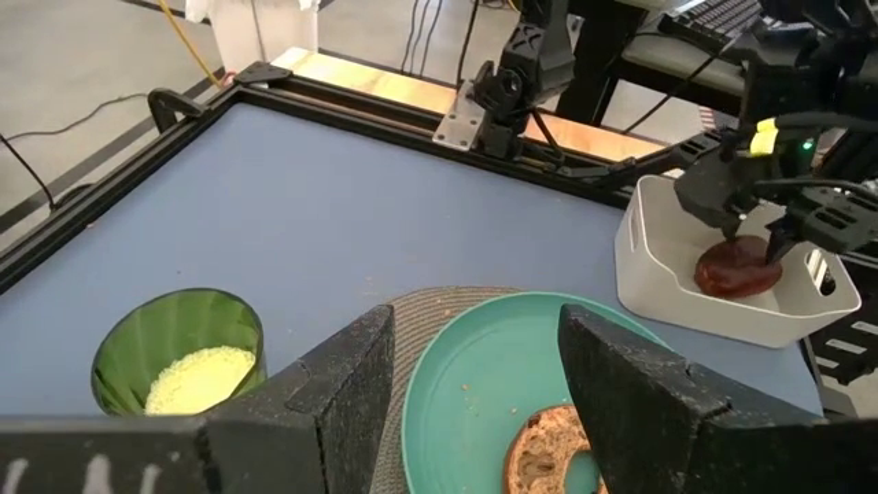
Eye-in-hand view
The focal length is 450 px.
What's the distance from my viewpoint to the green cup in centimeters?
=> 29.4 centimetres.
Quick one: lateral offset from the jaws to the green cup in centimeters?
=> 17.4 centimetres to the left.
